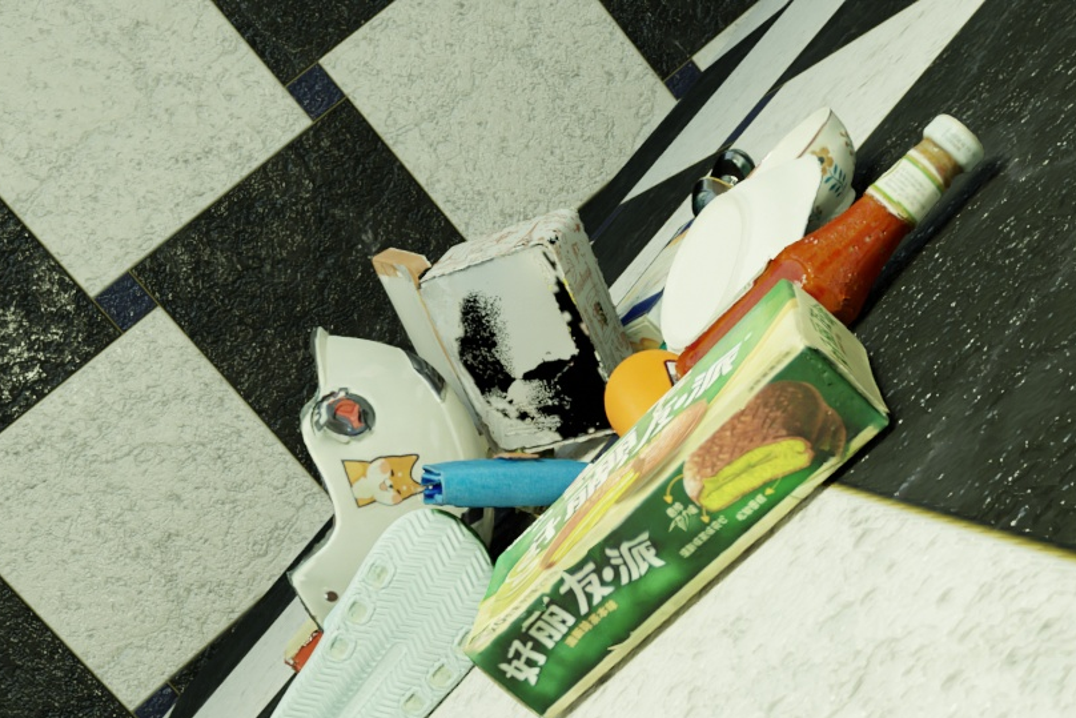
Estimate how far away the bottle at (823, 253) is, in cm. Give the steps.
Edges: (681, 374), (942, 115)
Real size: about 21.0 cm
Size in the image = sqrt((942 - 681)^2 + (374 - 115)^2) = 368 px
Focal length: about 1220 px
Distance from the camera = focal length * real size / size in the image = 1220 * 21.0 / 368 = 69.6 cm
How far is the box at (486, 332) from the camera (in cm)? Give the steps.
Edges: (473, 238), (558, 448)
Real size: about 19.6 cm
Size in the image = sqrt((558 - 473)^2 + (448 - 238)^2) = 227 px
Distance from the camera = focal length * real size / size in the image = 1220 * 19.6 / 227 = 105.3 cm
